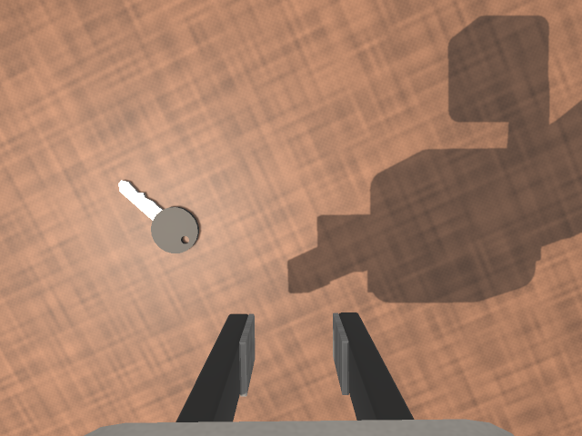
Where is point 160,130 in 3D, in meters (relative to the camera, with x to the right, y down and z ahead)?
(-0.063, -0.042, 0.189)

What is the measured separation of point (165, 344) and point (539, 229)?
196 mm

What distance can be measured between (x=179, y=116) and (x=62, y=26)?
68mm

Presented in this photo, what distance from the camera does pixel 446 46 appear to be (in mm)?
182

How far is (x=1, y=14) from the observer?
7.24 inches

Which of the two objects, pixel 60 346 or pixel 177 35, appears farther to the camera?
pixel 60 346

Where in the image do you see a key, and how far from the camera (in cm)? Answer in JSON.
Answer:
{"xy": [165, 221], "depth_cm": 19.2}

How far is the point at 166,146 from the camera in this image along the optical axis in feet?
0.625

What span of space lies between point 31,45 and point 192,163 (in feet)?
0.304

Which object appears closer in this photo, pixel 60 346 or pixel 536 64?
pixel 536 64

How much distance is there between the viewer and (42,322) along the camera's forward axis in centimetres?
20.3

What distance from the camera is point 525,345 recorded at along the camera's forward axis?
200mm

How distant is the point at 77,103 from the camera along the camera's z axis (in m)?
0.188

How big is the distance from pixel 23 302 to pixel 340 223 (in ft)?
0.547

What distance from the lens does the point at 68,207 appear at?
195 mm

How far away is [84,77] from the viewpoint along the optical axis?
0.187 m

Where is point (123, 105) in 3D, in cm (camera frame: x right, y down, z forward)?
(-8.0, -5.4, 18.8)
